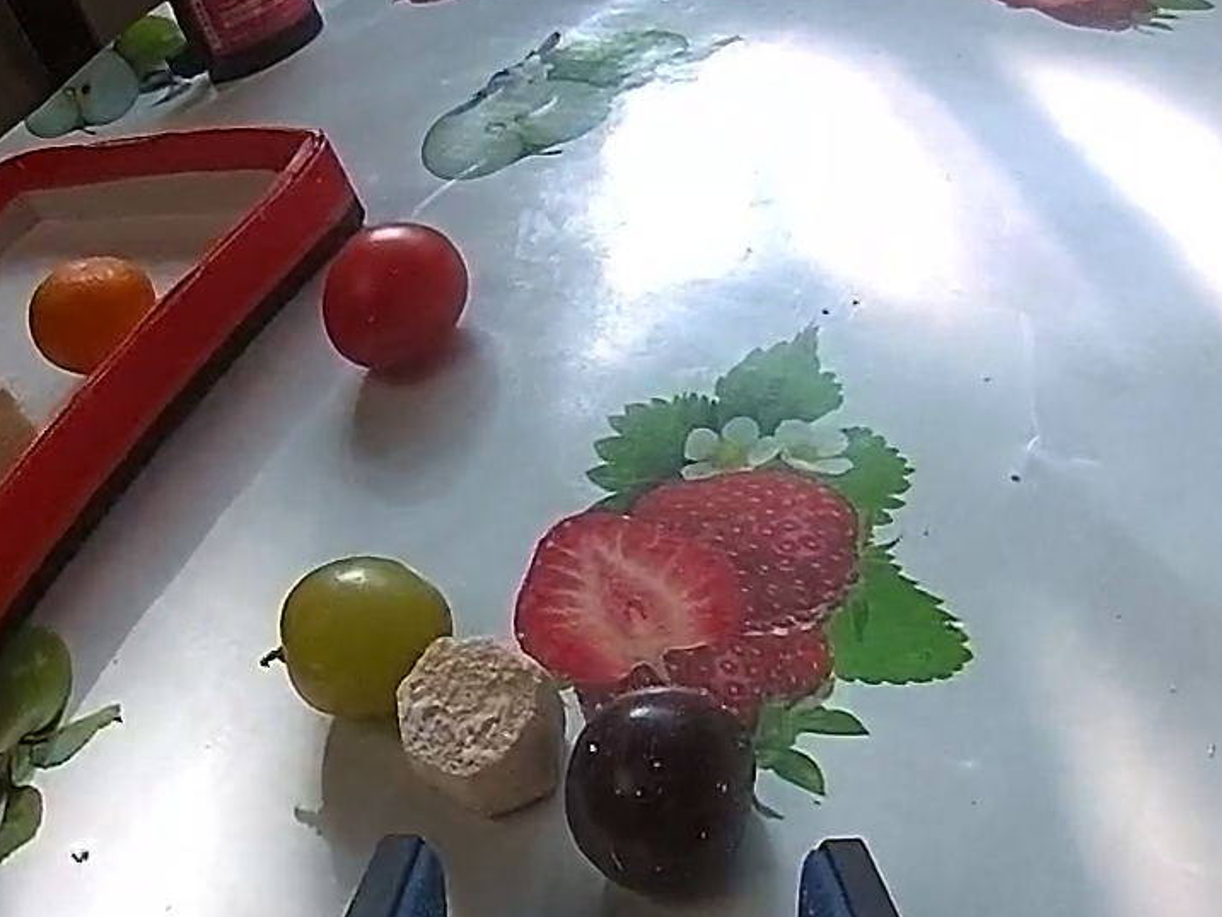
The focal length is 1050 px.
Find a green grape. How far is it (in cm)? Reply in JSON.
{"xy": [355, 624], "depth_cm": 15.9}
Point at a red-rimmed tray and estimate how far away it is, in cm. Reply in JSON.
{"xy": [128, 192], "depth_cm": 32.0}
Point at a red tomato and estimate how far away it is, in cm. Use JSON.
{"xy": [395, 284], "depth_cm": 21.3}
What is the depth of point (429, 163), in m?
0.291
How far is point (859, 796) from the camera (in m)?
0.145
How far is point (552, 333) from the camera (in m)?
0.224
